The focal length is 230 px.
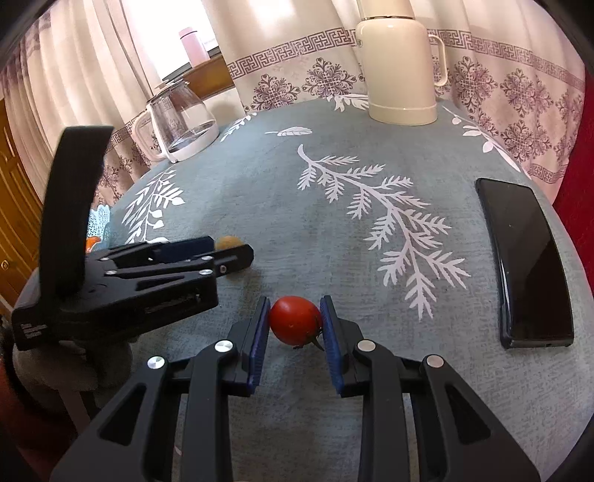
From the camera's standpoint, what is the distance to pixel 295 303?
4.38 inches

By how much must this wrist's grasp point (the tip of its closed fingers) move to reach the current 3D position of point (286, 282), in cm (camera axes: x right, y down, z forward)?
(-0.8, -0.9, 3.6)

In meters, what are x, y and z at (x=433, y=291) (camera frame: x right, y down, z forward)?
(0.089, 0.030, 0.125)

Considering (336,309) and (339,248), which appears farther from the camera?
(339,248)

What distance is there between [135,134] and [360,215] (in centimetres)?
51.7

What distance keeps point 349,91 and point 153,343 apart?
0.629 meters

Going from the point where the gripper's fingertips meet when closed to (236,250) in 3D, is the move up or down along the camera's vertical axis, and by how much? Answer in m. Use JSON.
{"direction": "up", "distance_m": 0.032}

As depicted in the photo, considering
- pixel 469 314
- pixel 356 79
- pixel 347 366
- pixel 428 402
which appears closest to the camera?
pixel 428 402

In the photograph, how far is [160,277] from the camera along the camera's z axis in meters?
0.101

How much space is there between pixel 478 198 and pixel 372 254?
12.7cm

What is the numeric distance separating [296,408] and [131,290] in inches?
4.08

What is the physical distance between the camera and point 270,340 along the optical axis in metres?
0.137

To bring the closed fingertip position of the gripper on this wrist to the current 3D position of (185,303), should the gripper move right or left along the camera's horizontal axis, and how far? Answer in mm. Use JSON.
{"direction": "left", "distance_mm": 54}

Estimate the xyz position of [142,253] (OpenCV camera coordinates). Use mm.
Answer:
(-123, 7, 155)

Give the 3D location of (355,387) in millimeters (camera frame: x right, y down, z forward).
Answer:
(19, 46, 61)

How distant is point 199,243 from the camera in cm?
19.4

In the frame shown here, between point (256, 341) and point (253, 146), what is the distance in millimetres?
353

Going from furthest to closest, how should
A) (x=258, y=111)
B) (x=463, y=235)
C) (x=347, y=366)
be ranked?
(x=258, y=111) > (x=463, y=235) > (x=347, y=366)

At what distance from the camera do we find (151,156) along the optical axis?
0.439 meters

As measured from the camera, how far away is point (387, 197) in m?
0.193

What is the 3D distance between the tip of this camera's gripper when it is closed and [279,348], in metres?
0.031

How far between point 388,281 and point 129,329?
151 millimetres

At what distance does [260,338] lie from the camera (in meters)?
0.085

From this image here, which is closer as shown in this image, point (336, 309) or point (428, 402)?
point (428, 402)

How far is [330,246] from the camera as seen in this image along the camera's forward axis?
17.6 centimetres

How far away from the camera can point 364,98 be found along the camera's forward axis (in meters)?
0.405
